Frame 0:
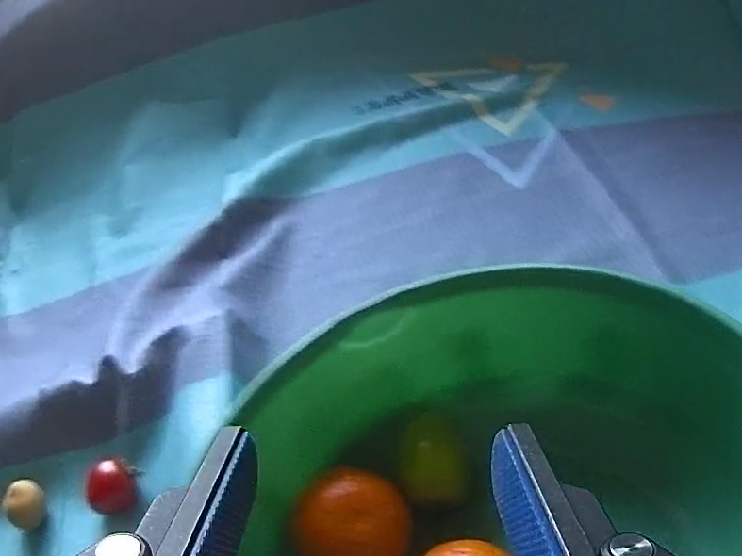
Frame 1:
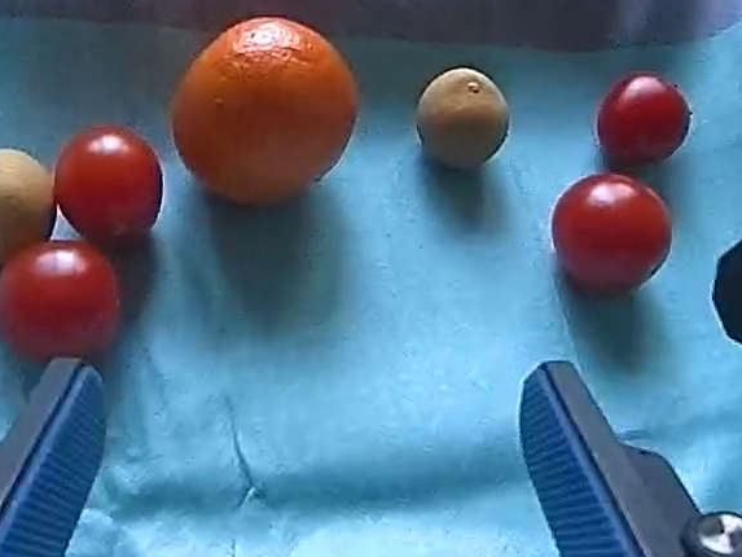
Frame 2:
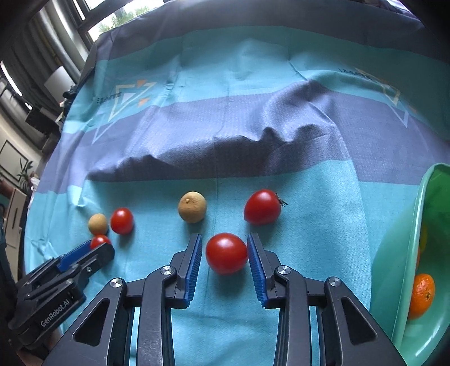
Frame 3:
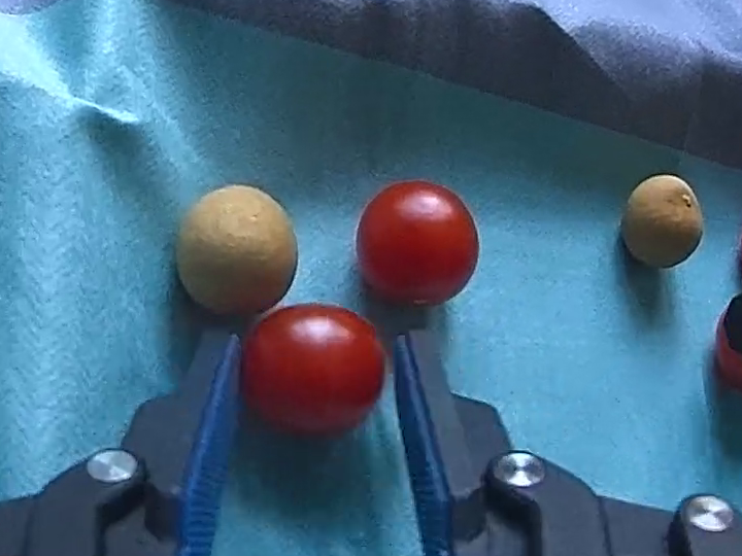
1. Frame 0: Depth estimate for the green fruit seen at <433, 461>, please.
I'd say 22 cm.
